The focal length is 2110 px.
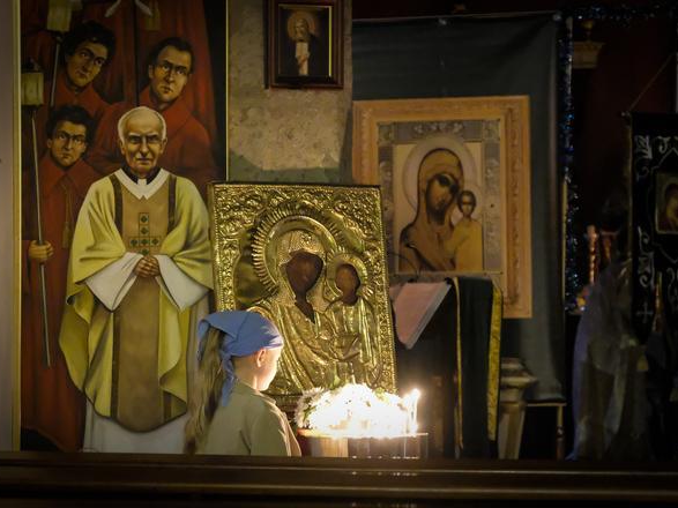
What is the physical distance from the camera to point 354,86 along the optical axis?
1503 centimetres

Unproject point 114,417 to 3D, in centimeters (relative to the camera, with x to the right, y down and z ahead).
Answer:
(-107, 78, 1009)

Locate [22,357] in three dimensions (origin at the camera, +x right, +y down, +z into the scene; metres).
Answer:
(-1.52, 0.50, 10.14)

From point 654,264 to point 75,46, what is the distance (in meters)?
4.40

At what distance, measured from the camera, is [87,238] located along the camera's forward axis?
33.2 ft

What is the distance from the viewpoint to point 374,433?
27.7 feet

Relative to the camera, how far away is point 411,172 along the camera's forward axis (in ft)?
49.6

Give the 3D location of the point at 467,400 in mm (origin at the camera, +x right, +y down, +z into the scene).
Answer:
(705, 803, 11581)

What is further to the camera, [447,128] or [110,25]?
[447,128]

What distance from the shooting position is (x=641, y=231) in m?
12.9

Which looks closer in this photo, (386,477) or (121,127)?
(386,477)

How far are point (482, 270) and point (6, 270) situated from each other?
5.49 metres

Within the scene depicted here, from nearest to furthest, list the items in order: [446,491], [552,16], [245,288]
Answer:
[446,491] < [245,288] < [552,16]

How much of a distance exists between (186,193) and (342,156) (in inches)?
30.4

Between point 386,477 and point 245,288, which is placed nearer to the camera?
point 386,477

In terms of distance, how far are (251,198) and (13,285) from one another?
4.30 ft

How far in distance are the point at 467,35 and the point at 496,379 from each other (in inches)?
156

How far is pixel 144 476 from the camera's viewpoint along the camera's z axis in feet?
9.91

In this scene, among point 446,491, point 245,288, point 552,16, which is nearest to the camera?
point 446,491

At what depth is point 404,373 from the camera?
1168 cm

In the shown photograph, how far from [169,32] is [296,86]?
0.67m

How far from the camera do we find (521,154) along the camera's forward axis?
14.7 m

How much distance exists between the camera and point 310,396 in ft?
30.5
